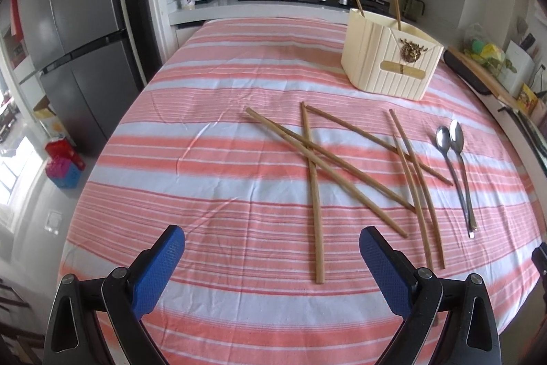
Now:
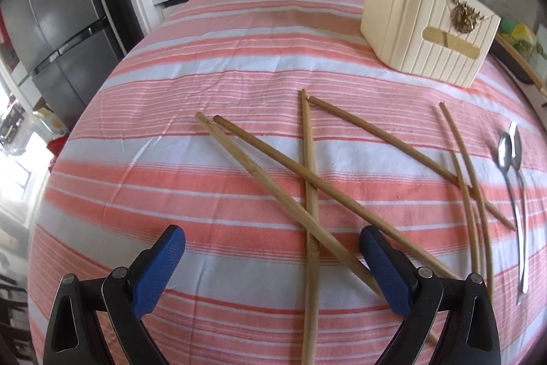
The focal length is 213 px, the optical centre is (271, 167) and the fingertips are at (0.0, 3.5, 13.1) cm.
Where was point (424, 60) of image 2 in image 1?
[382, 83]
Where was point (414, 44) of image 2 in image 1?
[374, 73]
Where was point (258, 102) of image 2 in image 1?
[276, 108]
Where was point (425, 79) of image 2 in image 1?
[383, 96]
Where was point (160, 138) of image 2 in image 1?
[216, 123]
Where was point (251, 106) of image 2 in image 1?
[272, 109]
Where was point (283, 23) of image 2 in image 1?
[286, 56]
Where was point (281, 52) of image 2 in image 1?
[287, 78]
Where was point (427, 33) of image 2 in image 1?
[383, 65]
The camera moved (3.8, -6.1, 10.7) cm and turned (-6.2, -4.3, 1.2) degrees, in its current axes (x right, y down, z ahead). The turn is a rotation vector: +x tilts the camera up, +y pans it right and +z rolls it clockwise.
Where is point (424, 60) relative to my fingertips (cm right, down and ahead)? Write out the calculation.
Same point in image 1: (382, 83)
Lens distortion: too large to triangulate
Depth by eye ≈ 17.0 cm
Right of the camera ≈ 17.3 cm
Down from the camera ≈ -12.0 cm
From the fingertips = (right, down, depth) - fingertips = (17.3, -12.0, 17.0) - (0.0, 3.5, 13.1) = (17.3, -15.5, 3.9) cm
Between the fingers? no
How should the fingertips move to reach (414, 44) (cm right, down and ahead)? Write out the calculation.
Same point in image 1: (374, 73)
Lens distortion: too large to triangulate
Depth by eye ≈ 15.8 cm
Right of the camera ≈ 15.2 cm
Down from the camera ≈ -13.0 cm
From the fingertips = (right, down, depth) - fingertips = (15.2, -13.0, 15.8) - (0.0, 3.5, 13.1) = (15.2, -16.5, 2.7) cm
Between the fingers? no
